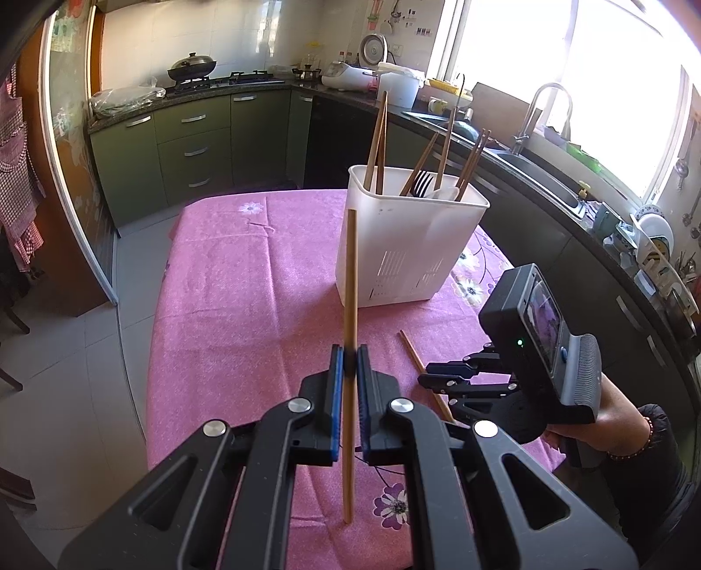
the pink tablecloth near (246, 298)/the sink near (539, 176) farther from lens ... the sink
the white utensil holder near (410, 246) distance to camera ... 26.2 cm
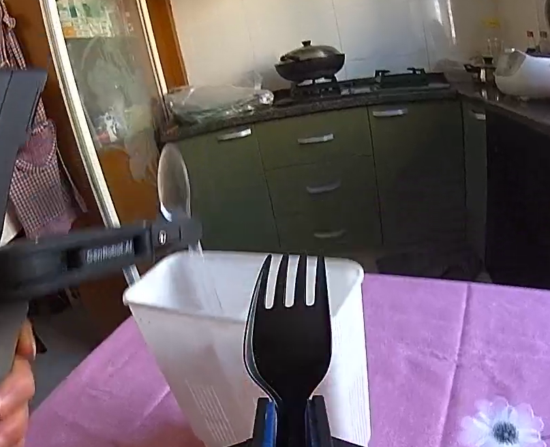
the black plastic fork near (288, 340)/the surface at (237, 81) farther from lens ... the surface at (237, 81)
the surface at (422, 255) distance to camera ... 190.6 cm
